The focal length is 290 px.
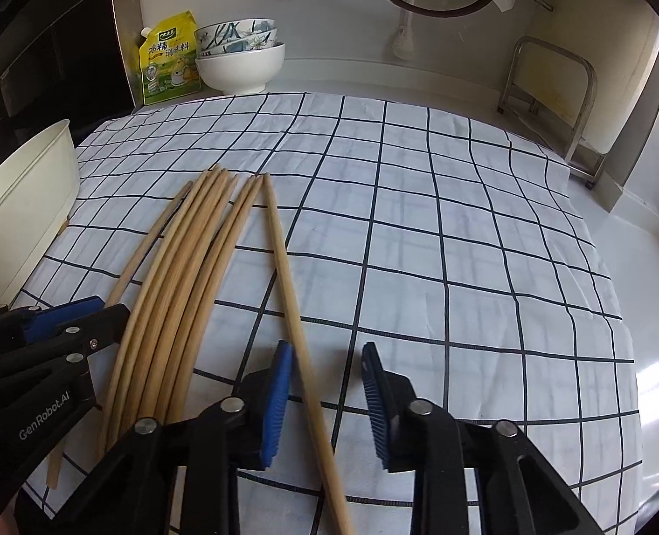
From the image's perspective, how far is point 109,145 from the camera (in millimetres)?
282

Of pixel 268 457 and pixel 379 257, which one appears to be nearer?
pixel 268 457

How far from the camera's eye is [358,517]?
0.257 ft

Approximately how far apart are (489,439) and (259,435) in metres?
0.065

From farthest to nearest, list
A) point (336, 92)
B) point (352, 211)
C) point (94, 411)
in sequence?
point (336, 92) → point (352, 211) → point (94, 411)

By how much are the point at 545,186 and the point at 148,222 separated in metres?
0.370

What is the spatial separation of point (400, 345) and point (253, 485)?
0.090 meters

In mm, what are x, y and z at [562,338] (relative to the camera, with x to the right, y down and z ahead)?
(141, 39, 126)

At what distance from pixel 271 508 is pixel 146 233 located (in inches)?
7.21

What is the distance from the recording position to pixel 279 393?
0.084m

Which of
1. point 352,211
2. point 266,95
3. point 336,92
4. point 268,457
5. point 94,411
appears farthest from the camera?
point 336,92

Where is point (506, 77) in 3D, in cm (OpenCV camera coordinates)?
(30.8, -34.0, 34.7)

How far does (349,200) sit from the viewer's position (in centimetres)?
19.2

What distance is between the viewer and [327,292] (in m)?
0.145

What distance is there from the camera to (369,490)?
86 millimetres

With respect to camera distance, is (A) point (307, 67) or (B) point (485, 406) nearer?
(B) point (485, 406)

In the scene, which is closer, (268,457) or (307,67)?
(268,457)

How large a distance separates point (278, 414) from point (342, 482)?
0.045 m

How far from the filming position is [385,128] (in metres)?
0.266

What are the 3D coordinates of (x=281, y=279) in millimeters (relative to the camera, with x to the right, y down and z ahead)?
(-25, 6, 147)

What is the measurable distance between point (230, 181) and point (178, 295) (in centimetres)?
10.2

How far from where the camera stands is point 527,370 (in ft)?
0.381

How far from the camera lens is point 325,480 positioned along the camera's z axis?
88 mm
